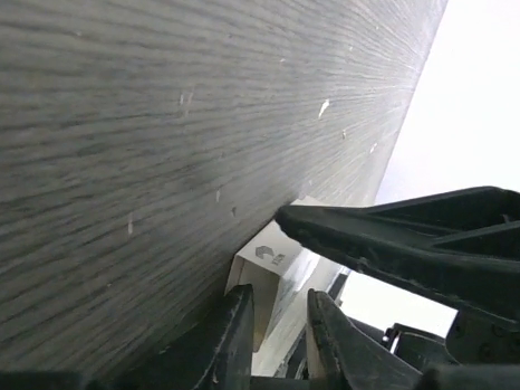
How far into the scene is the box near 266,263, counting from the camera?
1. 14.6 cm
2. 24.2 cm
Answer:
1.
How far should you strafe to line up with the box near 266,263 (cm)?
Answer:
0.3 cm to the left
